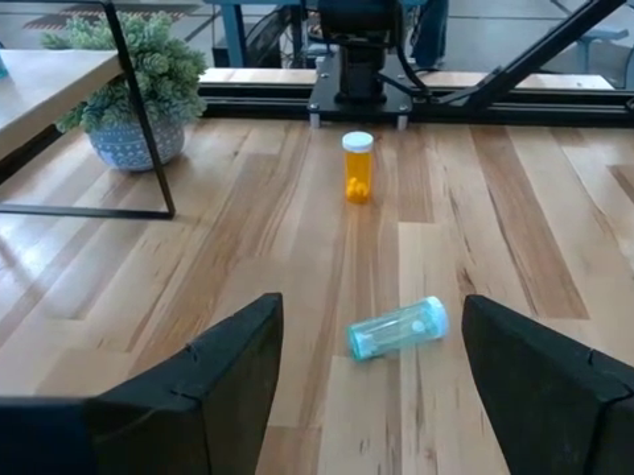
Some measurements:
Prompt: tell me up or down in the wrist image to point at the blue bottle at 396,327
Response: Down

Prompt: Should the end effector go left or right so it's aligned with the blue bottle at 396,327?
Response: Right

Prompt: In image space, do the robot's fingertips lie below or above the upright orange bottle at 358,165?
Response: Below

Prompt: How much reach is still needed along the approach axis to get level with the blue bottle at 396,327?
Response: About 143 millimetres

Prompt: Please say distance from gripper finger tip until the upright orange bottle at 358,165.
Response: About 287 millimetres

